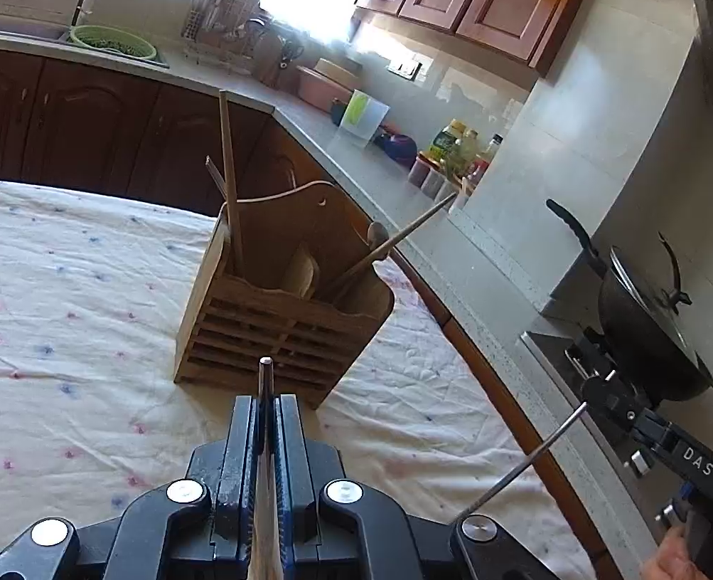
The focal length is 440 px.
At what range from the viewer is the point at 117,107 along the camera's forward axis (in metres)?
1.04

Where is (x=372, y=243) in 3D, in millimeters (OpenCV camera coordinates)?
(14, -41, 390)

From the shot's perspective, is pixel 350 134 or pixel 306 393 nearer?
pixel 306 393

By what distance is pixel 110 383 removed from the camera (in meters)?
0.30

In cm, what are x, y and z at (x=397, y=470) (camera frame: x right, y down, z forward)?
(4.5, 17.1, 39.9)

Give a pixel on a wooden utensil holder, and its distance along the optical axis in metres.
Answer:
(282, 321), 0.334 metres

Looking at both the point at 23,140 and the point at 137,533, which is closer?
the point at 137,533

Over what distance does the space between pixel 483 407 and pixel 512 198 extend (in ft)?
1.97

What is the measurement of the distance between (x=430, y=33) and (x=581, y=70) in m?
0.69

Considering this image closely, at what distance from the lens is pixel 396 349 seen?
573mm

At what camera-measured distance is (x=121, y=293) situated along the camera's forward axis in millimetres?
381

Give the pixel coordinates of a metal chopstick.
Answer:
(264, 513)

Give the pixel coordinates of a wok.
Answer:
(645,321)

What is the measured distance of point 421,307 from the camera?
72.0 cm

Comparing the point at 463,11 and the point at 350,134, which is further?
the point at 350,134

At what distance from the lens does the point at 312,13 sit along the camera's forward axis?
5.760 feet

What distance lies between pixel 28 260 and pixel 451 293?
0.60m

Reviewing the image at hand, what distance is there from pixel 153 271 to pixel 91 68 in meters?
0.91

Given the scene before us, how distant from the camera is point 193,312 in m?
0.33

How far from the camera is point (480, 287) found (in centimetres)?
80.8
